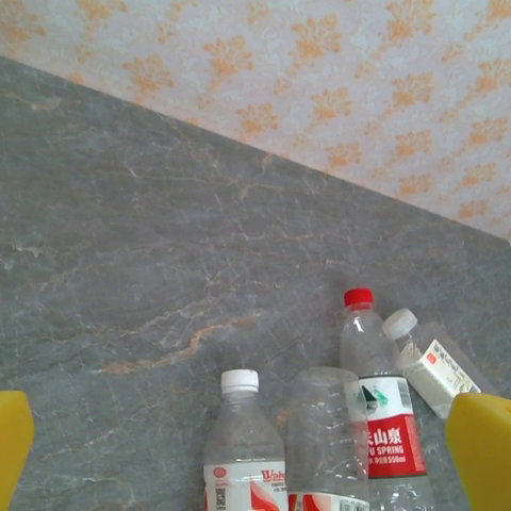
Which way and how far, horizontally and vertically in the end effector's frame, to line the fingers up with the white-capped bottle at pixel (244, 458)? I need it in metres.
right by 0.005 metres / down by 0.197 metres
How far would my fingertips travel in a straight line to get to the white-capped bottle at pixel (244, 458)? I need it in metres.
around 0.244 metres
